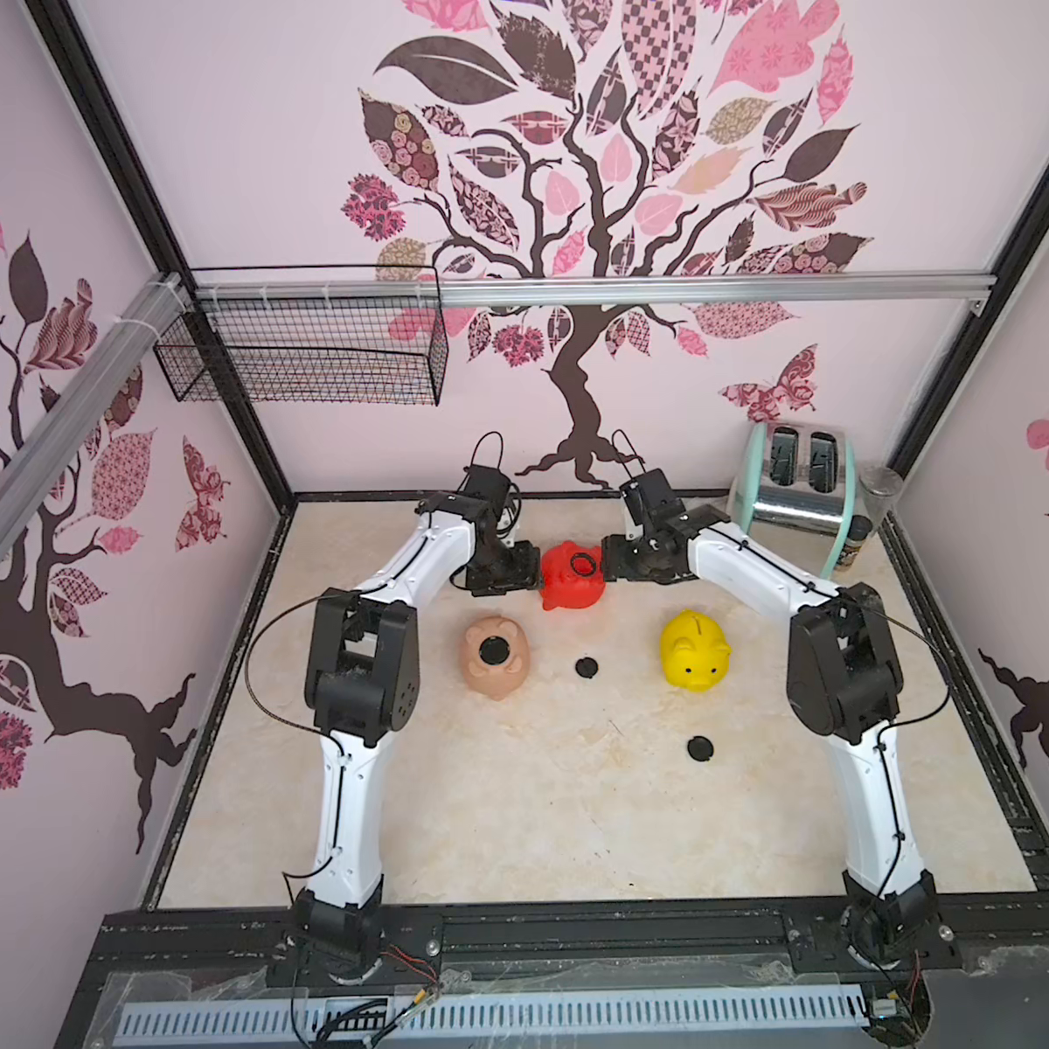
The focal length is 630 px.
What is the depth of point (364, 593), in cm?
60.3
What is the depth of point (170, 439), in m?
0.872
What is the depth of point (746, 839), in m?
0.834
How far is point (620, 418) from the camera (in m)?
1.177
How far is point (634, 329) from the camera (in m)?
1.031
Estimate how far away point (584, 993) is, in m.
0.728
